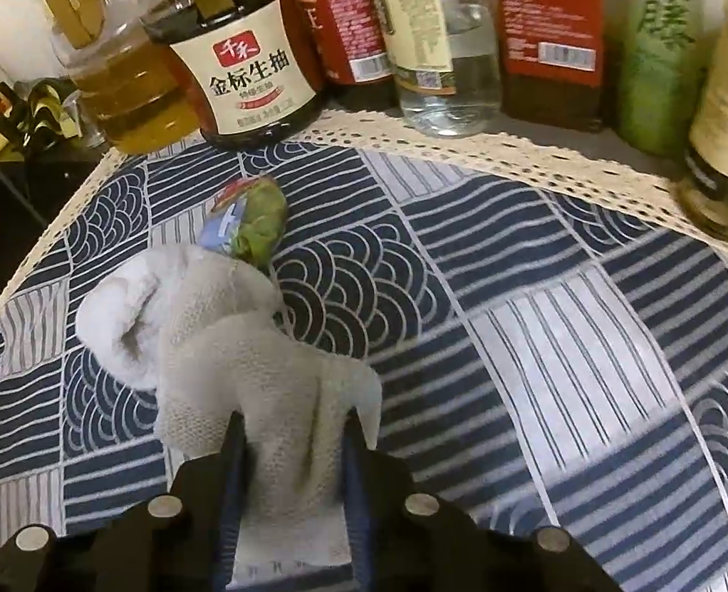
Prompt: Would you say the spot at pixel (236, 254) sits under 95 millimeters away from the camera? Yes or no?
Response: No.

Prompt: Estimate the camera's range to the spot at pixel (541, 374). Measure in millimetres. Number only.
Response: 165

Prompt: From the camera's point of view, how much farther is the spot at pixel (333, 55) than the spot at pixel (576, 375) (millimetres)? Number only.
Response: 88

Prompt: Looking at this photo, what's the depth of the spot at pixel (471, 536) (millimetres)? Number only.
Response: 67

